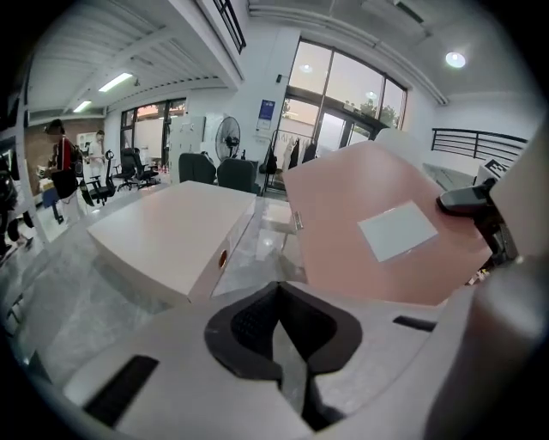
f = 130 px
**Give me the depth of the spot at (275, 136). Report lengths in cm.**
About 278.0 cm from the camera.

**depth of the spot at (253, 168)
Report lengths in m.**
1.349 m from the camera.

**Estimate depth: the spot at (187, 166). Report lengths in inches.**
Looks like 46.3 in.

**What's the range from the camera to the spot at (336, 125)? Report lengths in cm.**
About 276.6 cm.

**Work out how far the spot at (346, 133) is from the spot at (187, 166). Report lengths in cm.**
I'd say 365.1 cm.

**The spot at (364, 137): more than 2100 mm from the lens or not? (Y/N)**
Y

